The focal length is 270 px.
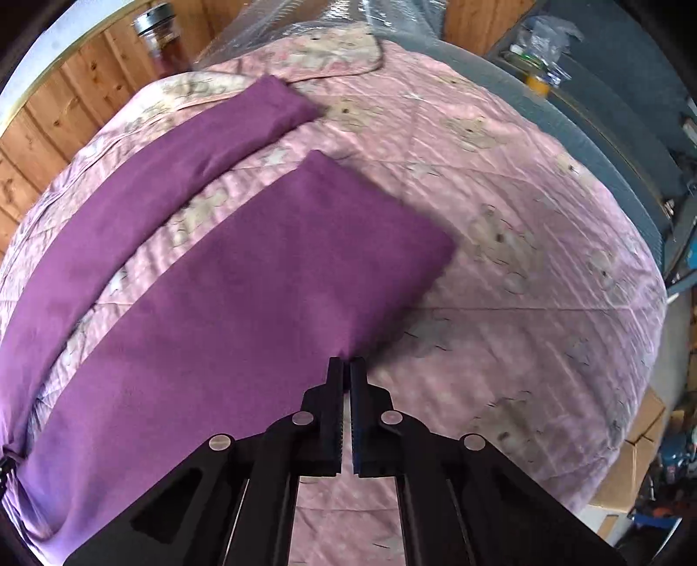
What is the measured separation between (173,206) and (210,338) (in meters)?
0.13

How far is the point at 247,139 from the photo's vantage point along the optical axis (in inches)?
7.89

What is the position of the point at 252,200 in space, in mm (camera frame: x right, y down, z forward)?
(-67, -68, 175)

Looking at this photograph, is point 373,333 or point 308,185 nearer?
point 373,333

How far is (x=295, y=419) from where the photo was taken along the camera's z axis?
75 mm

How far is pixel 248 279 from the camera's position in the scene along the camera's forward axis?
0.15m

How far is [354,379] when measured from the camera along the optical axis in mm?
99

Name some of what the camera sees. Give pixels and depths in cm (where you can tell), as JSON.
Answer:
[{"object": "pink quilt", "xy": [500, 304], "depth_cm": 14.8}, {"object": "wooden plank wall", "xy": [47, 121]}, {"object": "glass jar", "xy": [164, 36]}, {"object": "purple garment", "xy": [270, 279], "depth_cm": 15.3}]

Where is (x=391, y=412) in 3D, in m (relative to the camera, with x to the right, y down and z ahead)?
(0.015, 0.037, 0.077)

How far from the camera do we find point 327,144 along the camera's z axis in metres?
0.20

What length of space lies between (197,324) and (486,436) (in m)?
0.18

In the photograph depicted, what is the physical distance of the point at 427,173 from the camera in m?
0.18

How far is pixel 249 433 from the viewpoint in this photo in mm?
126

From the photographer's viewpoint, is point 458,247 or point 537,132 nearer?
point 458,247

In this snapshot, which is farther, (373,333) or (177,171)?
(177,171)

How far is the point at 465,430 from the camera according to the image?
4.94 inches

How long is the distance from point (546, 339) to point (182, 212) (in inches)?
11.33

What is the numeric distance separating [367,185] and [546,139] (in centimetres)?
23.7
